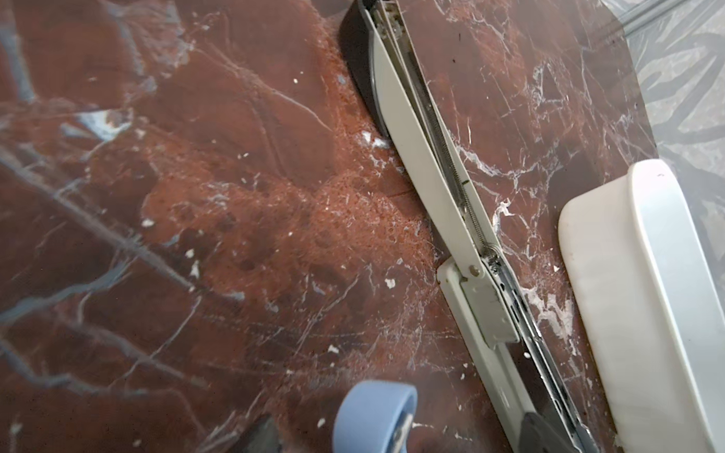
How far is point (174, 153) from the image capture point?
0.134m

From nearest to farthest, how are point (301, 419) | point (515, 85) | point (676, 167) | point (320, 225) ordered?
1. point (301, 419)
2. point (320, 225)
3. point (515, 85)
4. point (676, 167)

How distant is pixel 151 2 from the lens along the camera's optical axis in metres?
0.143

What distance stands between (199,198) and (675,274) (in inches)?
16.59

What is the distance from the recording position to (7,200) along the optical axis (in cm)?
10.8

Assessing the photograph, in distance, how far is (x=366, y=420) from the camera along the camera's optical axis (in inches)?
4.18

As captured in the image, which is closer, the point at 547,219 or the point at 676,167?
the point at 547,219

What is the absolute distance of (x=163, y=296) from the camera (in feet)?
0.399

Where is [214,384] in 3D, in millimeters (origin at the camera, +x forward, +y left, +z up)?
(123, 49, -50)

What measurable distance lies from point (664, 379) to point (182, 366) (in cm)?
29.0

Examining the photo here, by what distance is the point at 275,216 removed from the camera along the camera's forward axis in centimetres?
14.9

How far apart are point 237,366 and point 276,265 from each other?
37mm

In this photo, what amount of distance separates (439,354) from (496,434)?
5.9 centimetres

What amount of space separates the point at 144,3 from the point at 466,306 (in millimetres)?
188

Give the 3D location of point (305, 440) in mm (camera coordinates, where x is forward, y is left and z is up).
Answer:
(134, 21, -75)

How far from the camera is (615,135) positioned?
0.441m

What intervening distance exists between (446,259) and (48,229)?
0.544 feet

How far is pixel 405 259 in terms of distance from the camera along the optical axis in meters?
0.183

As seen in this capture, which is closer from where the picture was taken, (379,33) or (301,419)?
(301,419)

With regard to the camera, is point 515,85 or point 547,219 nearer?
point 547,219

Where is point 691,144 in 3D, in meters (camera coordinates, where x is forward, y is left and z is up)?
(0.576, -0.593, 0.139)

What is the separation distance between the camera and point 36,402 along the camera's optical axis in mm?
101

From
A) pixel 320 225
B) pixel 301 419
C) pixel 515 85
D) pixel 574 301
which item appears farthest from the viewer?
pixel 515 85
